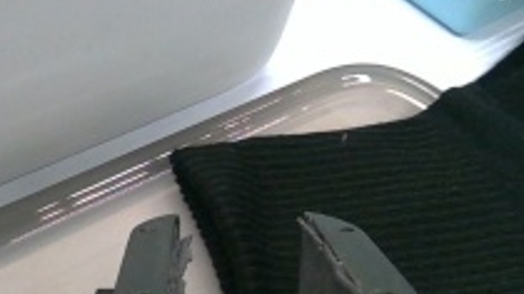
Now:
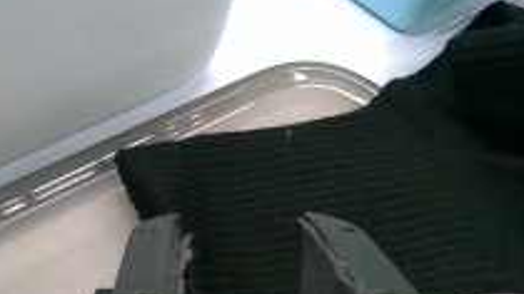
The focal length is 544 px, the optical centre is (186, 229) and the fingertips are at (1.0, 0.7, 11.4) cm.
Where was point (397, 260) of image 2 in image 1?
[453, 270]
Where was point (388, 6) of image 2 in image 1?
[448, 9]
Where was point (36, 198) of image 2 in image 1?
[77, 202]
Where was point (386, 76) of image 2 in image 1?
[445, 80]
